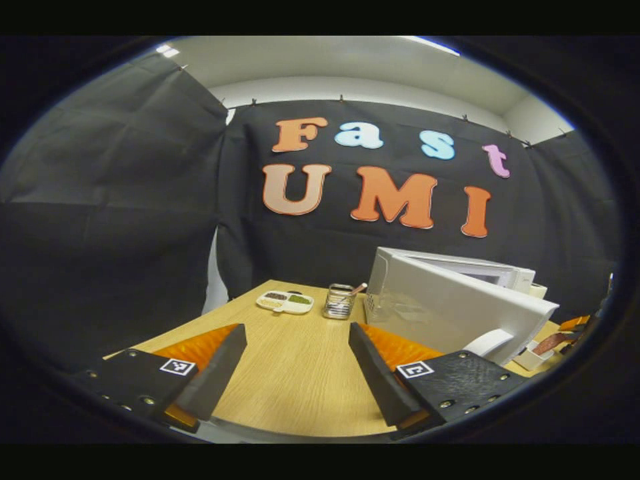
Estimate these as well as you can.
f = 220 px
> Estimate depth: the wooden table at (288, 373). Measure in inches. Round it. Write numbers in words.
twelve inches
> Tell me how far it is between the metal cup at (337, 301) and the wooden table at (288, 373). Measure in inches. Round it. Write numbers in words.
thirteen inches
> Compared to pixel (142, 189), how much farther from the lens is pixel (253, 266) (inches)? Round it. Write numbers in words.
nineteen inches
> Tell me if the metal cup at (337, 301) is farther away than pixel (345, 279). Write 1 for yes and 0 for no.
0
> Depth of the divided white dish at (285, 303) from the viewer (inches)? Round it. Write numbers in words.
twenty-four inches
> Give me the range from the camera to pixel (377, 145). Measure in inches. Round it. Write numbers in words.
thirty-five inches
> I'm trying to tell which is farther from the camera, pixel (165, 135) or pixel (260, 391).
pixel (165, 135)
